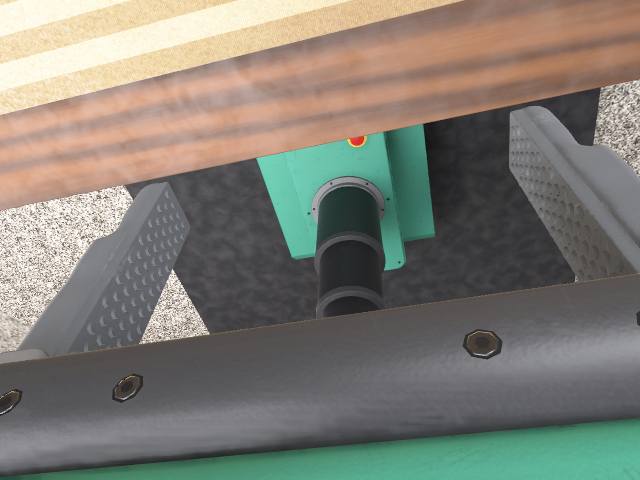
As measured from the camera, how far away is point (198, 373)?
0.066 meters

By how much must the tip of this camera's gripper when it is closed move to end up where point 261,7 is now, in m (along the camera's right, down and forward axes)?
(-0.068, -0.230, 0.342)

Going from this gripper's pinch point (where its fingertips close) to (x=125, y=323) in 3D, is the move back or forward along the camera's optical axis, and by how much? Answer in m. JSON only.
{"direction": "back", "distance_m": 0.034}

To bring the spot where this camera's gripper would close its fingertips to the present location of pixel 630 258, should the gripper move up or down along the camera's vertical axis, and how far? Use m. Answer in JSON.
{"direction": "down", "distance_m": 0.025}

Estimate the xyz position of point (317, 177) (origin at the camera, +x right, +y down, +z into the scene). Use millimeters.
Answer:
(-6, -161, 1172)

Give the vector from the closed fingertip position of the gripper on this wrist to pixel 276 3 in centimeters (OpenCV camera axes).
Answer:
(-5.2, -23.3, 33.9)

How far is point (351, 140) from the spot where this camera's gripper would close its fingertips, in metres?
0.972

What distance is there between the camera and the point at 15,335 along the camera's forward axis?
1991mm

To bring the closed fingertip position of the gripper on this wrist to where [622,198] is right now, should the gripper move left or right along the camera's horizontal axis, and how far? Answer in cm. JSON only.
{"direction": "right", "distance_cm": 5.6}

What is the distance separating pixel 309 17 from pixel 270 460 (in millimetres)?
520

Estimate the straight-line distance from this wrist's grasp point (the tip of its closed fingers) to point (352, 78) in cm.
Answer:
43.4

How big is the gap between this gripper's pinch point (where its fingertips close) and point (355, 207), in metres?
0.940

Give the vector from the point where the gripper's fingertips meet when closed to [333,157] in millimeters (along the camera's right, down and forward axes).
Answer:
(29, -184, 985)

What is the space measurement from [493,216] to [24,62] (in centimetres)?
135.3

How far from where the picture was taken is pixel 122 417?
0.063m

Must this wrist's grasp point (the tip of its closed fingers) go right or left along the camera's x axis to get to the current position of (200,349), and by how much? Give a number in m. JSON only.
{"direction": "left", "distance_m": 0.023}

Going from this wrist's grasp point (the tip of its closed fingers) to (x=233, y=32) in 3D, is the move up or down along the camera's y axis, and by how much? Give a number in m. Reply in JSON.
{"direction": "up", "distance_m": 0.211}

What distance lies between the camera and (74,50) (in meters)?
0.527

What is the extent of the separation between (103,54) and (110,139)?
117 mm

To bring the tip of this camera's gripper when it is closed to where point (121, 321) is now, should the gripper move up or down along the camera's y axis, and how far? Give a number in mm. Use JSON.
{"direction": "down", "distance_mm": 43}
